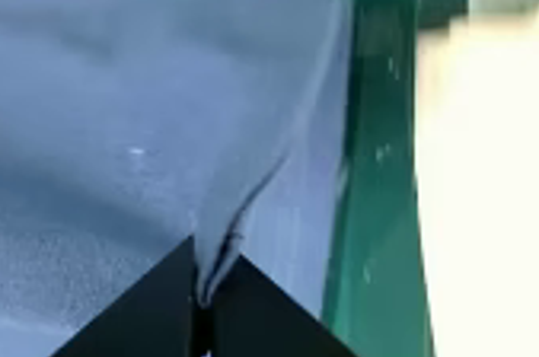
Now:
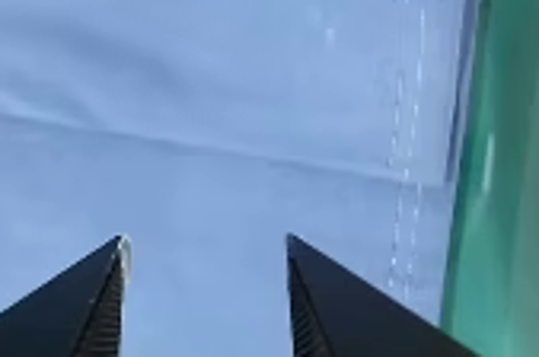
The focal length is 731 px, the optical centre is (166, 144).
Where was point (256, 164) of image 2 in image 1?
hidden
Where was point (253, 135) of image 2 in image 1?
hidden
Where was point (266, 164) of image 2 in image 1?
hidden
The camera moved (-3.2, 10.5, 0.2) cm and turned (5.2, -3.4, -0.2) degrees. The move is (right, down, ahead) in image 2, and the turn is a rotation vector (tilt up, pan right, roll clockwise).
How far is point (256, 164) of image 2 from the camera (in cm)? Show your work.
Match in image 1: hidden, so can't triangulate
Depth ≈ 31.9 cm
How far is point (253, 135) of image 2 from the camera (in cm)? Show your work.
Match in image 1: hidden, so can't triangulate
Depth ≈ 31.8 cm
